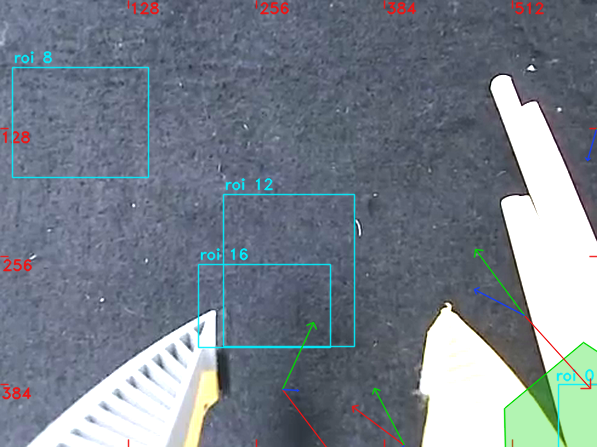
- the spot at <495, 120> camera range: 17.1 cm
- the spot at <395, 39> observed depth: 18.3 cm
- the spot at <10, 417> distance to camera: 14.5 cm
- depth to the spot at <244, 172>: 16.8 cm
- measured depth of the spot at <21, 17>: 19.2 cm
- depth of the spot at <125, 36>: 18.7 cm
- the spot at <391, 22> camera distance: 18.5 cm
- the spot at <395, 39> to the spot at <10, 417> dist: 16.2 cm
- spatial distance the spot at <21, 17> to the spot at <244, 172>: 10.2 cm
